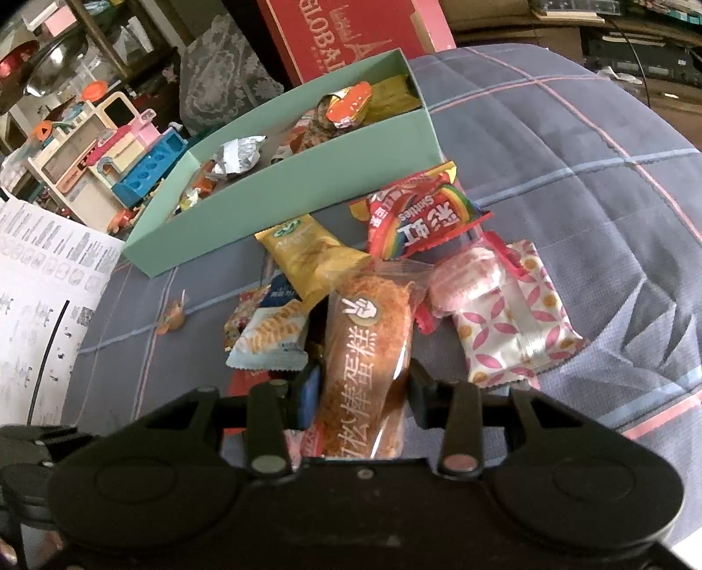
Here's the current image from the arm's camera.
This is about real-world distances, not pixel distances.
The distance from pixel (281, 361) to pixel (451, 341) is 3.7 inches.
The scene depth at pixel (426, 126) is 8.5 inches.
Pixel (451, 341) has a depth from the camera of 6.6 inches.
